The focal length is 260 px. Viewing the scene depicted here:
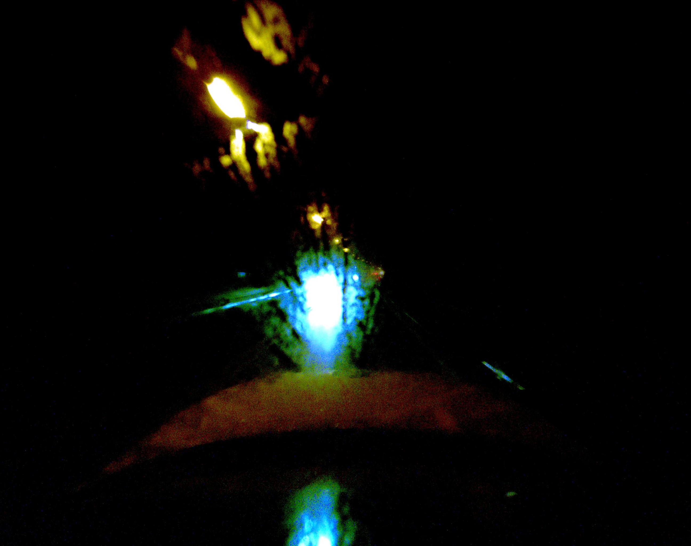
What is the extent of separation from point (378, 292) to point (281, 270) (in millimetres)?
9526

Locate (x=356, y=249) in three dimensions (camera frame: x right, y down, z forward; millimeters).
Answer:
(974, -3422, 40083)

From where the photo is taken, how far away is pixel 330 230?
21026 millimetres

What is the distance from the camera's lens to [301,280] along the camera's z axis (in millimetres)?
30508

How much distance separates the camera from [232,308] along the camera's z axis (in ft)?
37.4

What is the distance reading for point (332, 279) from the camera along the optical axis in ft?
83.1

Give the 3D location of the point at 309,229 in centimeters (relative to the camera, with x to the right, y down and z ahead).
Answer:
(-325, -328, 2057)

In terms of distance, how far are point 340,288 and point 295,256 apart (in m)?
6.48

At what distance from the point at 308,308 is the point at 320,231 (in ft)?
32.1

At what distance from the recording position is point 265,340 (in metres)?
5.99

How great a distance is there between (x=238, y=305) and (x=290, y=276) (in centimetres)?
1450

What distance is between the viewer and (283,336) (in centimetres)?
654

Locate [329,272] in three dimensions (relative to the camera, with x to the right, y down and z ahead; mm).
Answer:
(-2058, 91, 25330)

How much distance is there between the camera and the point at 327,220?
1725cm

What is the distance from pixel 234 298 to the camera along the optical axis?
14527 millimetres

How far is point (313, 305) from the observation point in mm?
12278
